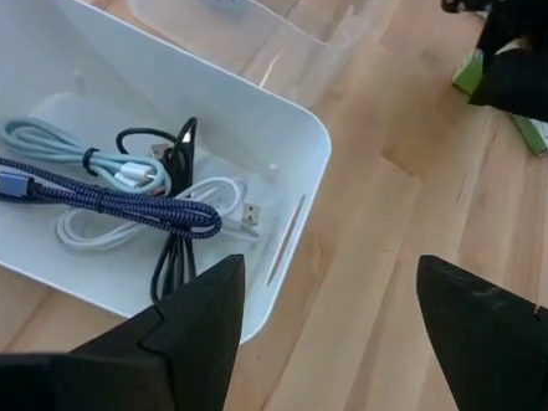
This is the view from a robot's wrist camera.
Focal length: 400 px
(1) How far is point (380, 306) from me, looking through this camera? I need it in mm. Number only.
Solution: 278
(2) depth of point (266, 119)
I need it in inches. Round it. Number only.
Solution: 10
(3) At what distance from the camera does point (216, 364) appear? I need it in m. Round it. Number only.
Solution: 0.08
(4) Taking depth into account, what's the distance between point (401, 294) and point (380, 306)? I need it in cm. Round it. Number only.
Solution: 2
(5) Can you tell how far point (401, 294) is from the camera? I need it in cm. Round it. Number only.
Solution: 29
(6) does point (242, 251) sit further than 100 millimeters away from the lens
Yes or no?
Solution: Yes
